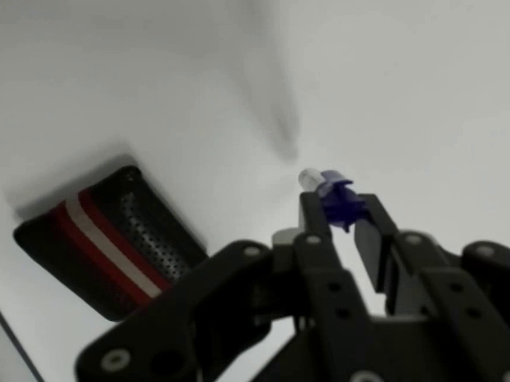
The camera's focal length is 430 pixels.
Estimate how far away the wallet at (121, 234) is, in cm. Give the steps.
True size ≈ 8.9 cm
Edges: (61, 282), (163, 202)
Apparent size = √((163 − 61)² + (282 − 202)²) = 130 px
Depth = focal length × true size ÷ apparent size = 430 × 8.9 ÷ 130 = 29.4 cm
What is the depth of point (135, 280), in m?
0.309
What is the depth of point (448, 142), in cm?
32.0
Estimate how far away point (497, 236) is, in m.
0.383
